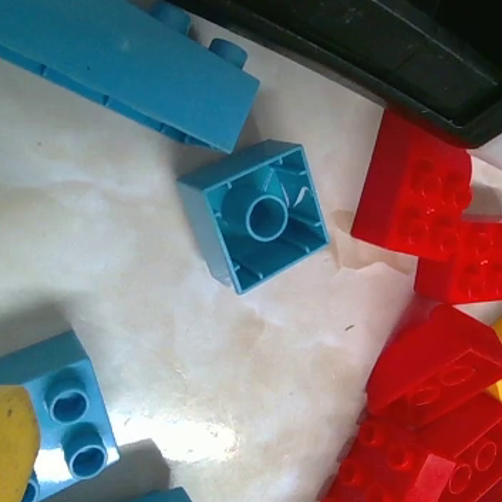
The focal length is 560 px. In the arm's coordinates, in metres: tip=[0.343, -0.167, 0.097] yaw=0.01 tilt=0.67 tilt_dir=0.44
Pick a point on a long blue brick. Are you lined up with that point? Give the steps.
Long blue brick: at (93, 34)
Going straight down, the gripper lands at: (144, 288)
Error right in the image ≈ -0.018 m
Error up in the image ≈ 0.065 m
Image right, in the arm's axes = (cos(yaw), sin(yaw)) = (cos(0.01), sin(0.01)) = (1.000, 0.010)
Image up, in the arm's axes = (-sin(yaw), cos(yaw)) = (-0.010, 1.000)
Move = error right × image right + error up × image up = -0.018 × (1.000, 0.010) + 0.065 × (-0.010, 1.000) = (-0.019, 0.065) m
Goal = tip + move = (0.343, -0.167) + (-0.019, 0.065) = (0.324, -0.102) m
Length of the move = √((-0.019)² + 0.065²) = 0.068 m
Lined up (within 0.02 m)? 0.068 ≥ 0.02, so no
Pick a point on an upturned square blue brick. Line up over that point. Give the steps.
Upturned square blue brick: at (253, 215)
Going straight down, the gripper lands at: (144, 288)
Error right in the image ≈ 0.026 m
Error up in the image ≈ 0.022 m
Image right, in the arm's axes = (cos(yaw), sin(yaw)) = (cos(0.01), sin(0.01)) = (1.000, 0.010)
Image up, in the arm's axes = (-sin(yaw), cos(yaw)) = (-0.010, 1.000)
Move = error right × image right + error up × image up = 0.026 × (1.000, 0.010) + 0.022 × (-0.010, 1.000) = (0.026, 0.022) m
Goal = tip + move = (0.343, -0.167) + (0.026, 0.022) = (0.369, -0.145) m
Length of the move = √(0.026² + 0.022²) = 0.034 m
Lined up before the move (within 0.02 m)? 0.034 ≥ 0.02, so no
